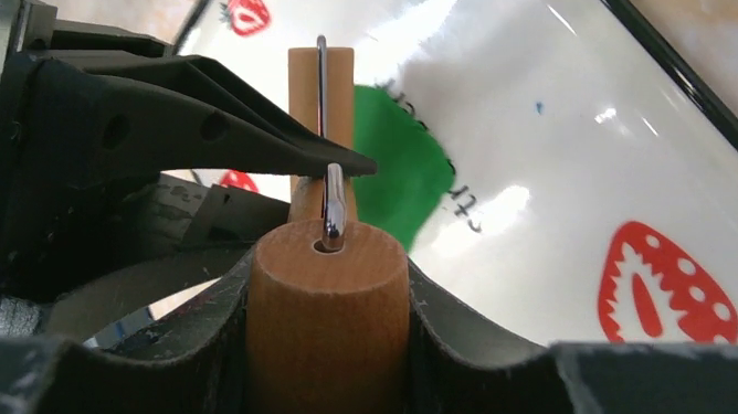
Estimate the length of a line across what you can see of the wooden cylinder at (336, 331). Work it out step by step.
Actual size ~ 2.6 cm
Edge pixels: (246, 331), (408, 331)
Size in pixels = 408 - 246 = 162 px
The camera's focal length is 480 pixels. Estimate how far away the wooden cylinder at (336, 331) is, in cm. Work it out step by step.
Distance from the camera = focal length * actual size / size in pixels = 480 * 2.6 / 162 = 7.7 cm
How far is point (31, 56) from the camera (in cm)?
8.5
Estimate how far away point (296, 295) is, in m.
0.077
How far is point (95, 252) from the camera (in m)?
0.126
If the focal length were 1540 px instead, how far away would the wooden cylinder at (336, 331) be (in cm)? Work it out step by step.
Distance from the camera = focal length * actual size / size in pixels = 1540 * 2.6 / 162 = 24.7 cm
